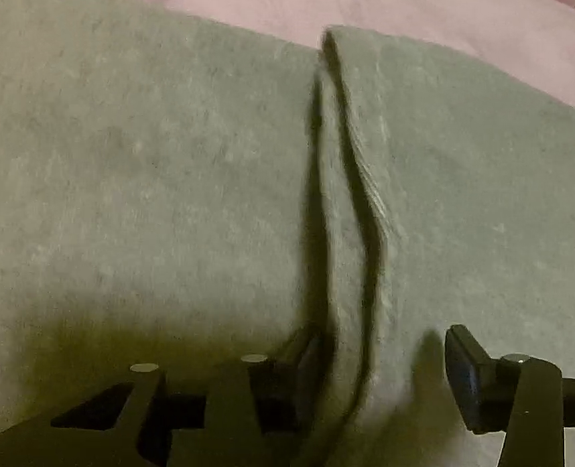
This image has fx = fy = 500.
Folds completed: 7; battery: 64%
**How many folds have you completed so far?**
I have completed 7 folds.

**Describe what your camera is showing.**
I see a greyish-green cloth with a raised fold running down it, lying on a pink surface, with dark gripper fingers at the bottom of the view.

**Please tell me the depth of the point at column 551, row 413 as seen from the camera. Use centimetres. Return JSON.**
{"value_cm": 7.5}

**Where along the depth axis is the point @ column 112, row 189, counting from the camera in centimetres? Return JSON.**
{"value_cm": 15.3}

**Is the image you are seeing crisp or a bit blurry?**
The image is a bit blurry and soft.

